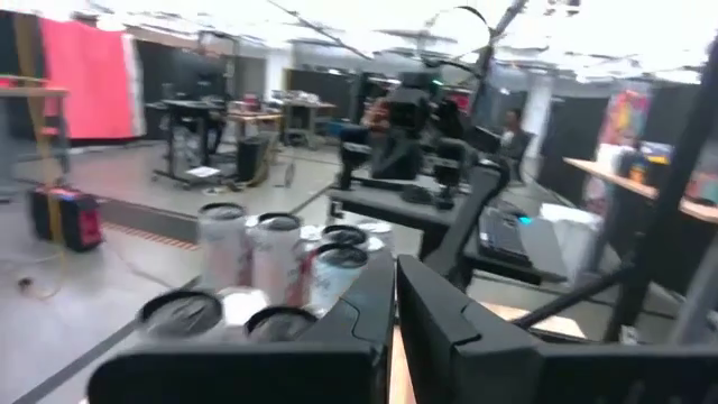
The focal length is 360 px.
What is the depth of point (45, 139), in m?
3.599
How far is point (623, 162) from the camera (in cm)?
289.0
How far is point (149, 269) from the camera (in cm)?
238.8
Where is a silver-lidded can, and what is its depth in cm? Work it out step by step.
Position in the image: (181, 315)
Edge pixels: (138, 315), (223, 315)
Size in pixels = 223 − 138 = 85 px
Actual size ≈ 5.4 cm
Distance from the camera = focal length × actual size ÷ size in pixels = 360 × 5.4 ÷ 85 = 22.9 cm
